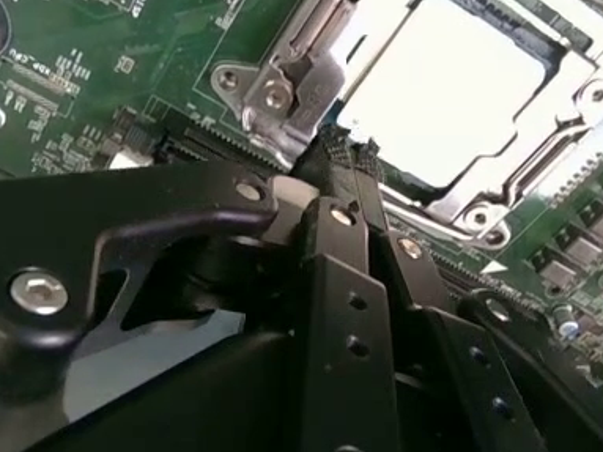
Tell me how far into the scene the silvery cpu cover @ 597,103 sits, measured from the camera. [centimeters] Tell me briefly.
About 16.1 cm from the camera.

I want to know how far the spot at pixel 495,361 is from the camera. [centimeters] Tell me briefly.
Looks like 9.6 cm.

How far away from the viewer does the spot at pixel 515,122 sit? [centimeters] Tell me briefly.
Close to 16.4 cm.

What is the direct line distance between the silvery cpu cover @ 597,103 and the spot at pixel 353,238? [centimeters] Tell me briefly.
8.8 cm or so.

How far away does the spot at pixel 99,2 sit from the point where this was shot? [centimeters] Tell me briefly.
About 15.6 cm.

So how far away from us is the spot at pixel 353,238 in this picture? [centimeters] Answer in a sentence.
The spot at pixel 353,238 sits about 11.6 cm away.

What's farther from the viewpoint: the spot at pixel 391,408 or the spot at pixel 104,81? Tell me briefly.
Looks like the spot at pixel 104,81.

